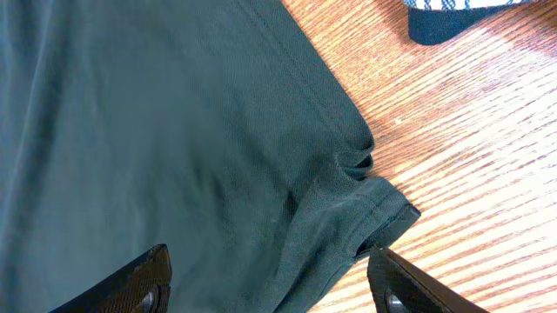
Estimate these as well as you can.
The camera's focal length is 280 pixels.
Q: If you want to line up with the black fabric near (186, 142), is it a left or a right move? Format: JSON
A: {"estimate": "left"}
